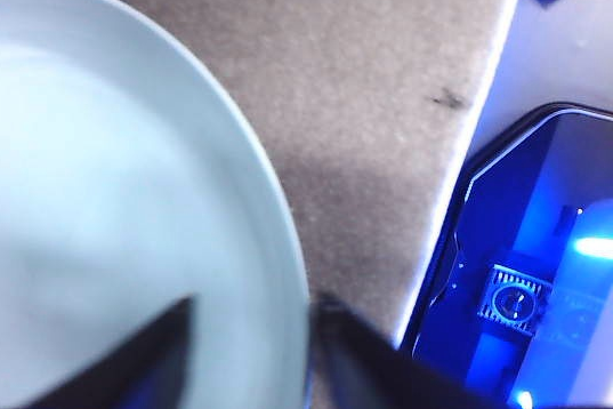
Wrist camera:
Operator: For the blue plate at (x=55, y=227), give the up-or-down offset from the gripper's boresight in the wrist image. (in inches)
Robot: 0.3 up
Operator: Is the blue plate at (x=55, y=227) to the gripper's left or to its right?
Robot: left
Operator: What is the remaining forward travel for the fingers to reach the blue plate at (x=55, y=227) in inches? Number only.
Robot: 1.5
